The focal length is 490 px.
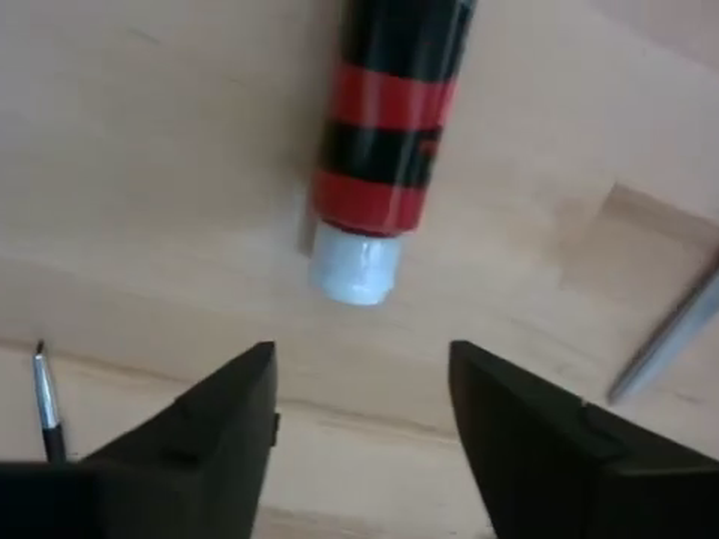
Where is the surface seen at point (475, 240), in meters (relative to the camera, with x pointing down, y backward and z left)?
(-0.011, -0.182, -0.042)

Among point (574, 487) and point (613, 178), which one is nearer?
point (574, 487)

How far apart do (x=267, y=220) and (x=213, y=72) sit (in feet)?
0.160

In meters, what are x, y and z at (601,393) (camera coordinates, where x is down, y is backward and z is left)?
(0.056, -0.225, -0.108)

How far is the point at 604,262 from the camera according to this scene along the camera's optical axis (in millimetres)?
198

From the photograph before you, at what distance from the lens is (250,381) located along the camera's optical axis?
8.1cm

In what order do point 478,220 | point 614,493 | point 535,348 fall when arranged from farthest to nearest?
point 535,348 > point 478,220 > point 614,493

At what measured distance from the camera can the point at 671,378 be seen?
0.230 metres

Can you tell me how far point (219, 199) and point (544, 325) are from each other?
138mm

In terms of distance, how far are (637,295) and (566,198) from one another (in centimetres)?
5.9

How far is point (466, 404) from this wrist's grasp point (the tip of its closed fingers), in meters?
0.024

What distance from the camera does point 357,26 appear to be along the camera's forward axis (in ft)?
0.414

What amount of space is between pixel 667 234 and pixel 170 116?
188 mm

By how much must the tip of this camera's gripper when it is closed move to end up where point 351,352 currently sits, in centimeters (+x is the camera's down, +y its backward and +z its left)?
(1.2, -7.9, 0.5)

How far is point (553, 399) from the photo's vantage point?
79 mm

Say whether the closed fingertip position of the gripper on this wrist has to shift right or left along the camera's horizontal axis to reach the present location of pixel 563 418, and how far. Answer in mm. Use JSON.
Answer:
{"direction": "right", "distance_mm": 28}

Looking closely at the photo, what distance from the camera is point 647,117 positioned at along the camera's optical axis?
177mm

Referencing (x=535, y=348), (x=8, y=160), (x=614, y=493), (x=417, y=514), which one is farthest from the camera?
(x=417, y=514)

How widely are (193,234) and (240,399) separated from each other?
98 millimetres

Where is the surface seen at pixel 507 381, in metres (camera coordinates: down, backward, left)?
(0.019, -0.085, -0.025)

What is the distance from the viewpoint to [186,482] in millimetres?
51

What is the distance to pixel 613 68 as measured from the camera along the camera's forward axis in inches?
6.59

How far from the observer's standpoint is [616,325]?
21.1cm

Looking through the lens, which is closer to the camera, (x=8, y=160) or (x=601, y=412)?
(x=601, y=412)

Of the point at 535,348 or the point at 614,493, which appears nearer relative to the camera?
the point at 614,493

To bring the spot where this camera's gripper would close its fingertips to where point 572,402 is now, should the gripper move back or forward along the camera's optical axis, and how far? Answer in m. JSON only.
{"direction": "back", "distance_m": 0.032}

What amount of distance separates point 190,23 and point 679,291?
21.1 cm
